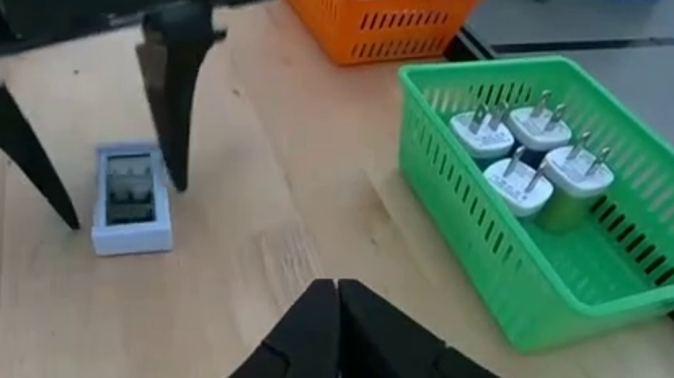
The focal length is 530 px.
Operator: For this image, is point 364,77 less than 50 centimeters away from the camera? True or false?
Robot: True
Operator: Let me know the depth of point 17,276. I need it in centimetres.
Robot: About 21.4 centimeters
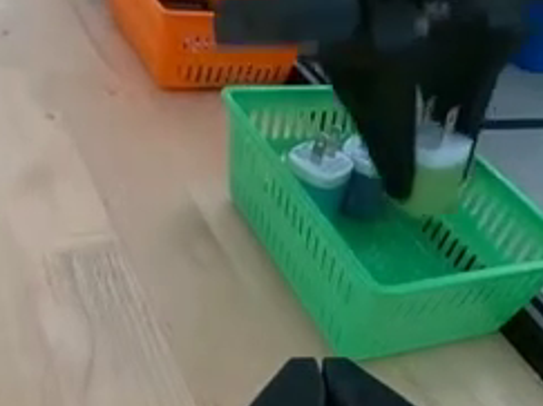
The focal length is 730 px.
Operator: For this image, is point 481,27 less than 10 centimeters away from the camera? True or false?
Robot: False
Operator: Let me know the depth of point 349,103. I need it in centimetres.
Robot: About 31.3 centimeters
